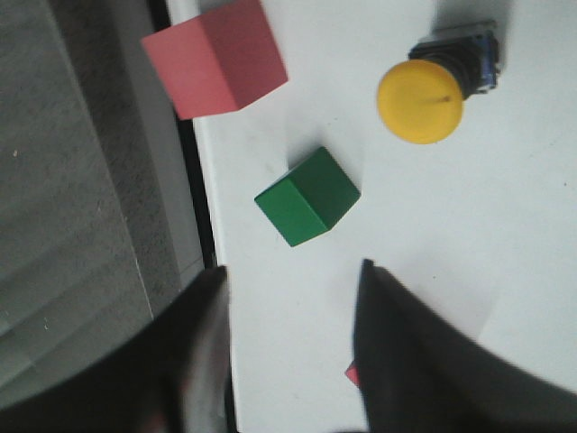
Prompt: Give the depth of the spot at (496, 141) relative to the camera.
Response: 25.4 centimetres.

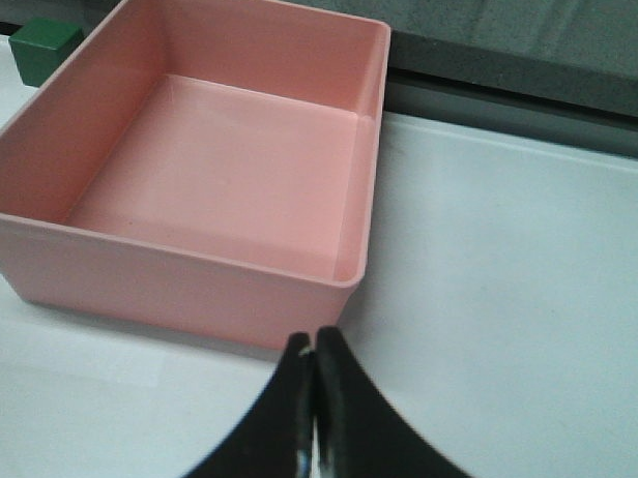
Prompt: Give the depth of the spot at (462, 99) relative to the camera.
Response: 55.8 centimetres.

